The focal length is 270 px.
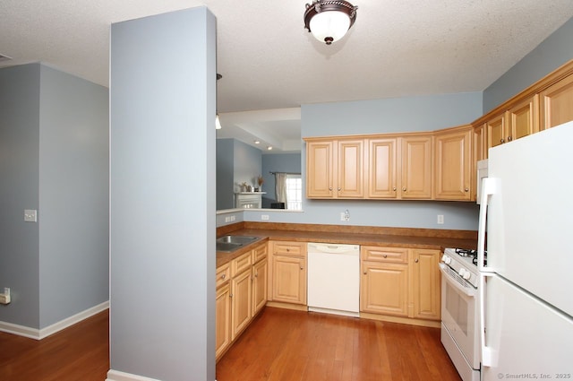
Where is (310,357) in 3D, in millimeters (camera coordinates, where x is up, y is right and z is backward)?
(-1384, 197, -2217)

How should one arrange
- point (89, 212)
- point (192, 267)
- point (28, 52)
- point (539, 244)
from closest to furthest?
point (539, 244)
point (192, 267)
point (28, 52)
point (89, 212)

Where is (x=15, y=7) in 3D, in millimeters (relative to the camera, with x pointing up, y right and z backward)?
(1153, -1710, -1684)

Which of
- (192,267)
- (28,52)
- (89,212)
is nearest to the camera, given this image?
(192,267)

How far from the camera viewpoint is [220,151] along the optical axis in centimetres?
619

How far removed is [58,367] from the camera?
2.05 m

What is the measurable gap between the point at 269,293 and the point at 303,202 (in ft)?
4.07

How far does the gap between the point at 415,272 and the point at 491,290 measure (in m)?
1.34

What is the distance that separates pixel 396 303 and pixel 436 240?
0.83 meters

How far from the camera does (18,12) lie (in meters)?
1.73

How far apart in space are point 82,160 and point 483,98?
4.41 meters

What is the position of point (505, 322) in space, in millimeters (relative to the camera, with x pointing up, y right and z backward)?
(-640, 1064, -1297)

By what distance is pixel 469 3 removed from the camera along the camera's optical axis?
161 centimetres

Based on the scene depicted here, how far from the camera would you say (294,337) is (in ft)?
8.27

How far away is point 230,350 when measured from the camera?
2299 millimetres

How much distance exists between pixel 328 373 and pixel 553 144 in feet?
6.49

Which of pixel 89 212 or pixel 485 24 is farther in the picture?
pixel 89 212

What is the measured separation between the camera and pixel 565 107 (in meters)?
1.45

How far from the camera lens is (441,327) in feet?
7.90

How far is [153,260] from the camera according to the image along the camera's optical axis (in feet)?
5.82

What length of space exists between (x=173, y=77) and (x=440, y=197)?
2749mm

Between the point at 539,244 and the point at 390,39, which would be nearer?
the point at 539,244

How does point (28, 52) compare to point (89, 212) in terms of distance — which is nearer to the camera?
point (28, 52)
